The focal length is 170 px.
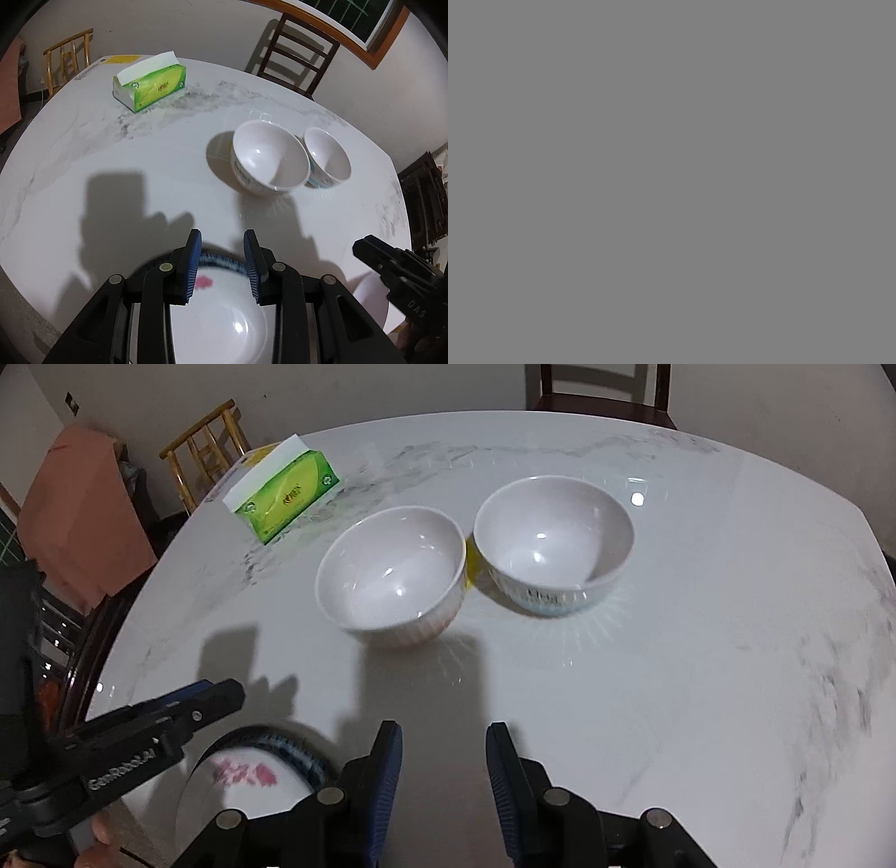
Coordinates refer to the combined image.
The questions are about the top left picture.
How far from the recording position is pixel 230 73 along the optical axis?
0.412m

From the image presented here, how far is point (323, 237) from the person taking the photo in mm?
247

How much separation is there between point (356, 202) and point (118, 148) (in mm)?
486

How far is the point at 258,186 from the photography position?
0.660ft

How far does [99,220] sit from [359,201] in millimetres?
497

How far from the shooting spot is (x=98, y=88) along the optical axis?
0.293 meters

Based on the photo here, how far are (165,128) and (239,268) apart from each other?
0.805ft

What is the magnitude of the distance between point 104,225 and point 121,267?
0.060m

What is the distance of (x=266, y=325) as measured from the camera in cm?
15.6

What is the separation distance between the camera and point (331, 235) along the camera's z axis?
0.252m

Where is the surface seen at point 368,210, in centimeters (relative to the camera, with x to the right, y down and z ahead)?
(35.2, 4.8, 30.7)

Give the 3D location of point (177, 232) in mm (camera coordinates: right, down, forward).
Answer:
(-57, 52, 205)

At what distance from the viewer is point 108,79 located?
0.313 metres

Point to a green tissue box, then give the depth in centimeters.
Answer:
[150, 82], 24.9 centimeters

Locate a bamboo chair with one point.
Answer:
(68, 63)

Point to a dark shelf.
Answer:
[422,201]

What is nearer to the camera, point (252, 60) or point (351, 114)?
point (252, 60)

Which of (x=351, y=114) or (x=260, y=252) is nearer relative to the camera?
(x=260, y=252)

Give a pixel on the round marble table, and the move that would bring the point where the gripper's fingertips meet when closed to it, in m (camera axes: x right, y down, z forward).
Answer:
(84, 167), offset (-0.222, -0.070, 0.077)

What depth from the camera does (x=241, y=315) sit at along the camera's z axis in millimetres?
164

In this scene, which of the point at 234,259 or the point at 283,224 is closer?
the point at 234,259

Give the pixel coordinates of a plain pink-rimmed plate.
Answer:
(371, 302)
